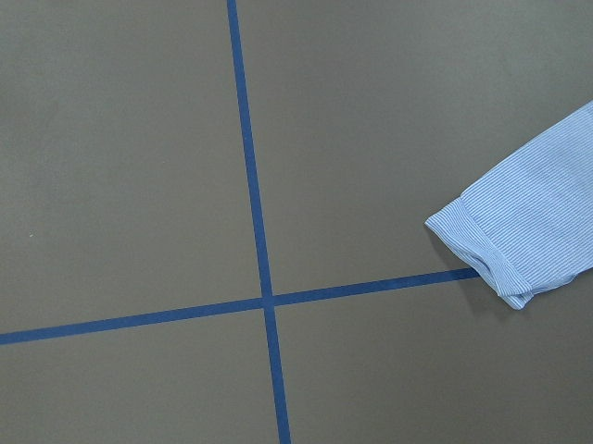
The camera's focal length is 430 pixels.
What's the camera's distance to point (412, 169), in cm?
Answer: 42.7 cm
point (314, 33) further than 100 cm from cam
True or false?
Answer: false
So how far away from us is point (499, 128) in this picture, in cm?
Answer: 43.7 cm
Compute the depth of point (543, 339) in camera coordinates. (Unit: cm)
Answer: 39.6 cm
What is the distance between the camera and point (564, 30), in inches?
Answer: 18.1 in
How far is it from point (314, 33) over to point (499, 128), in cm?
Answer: 21.5 cm
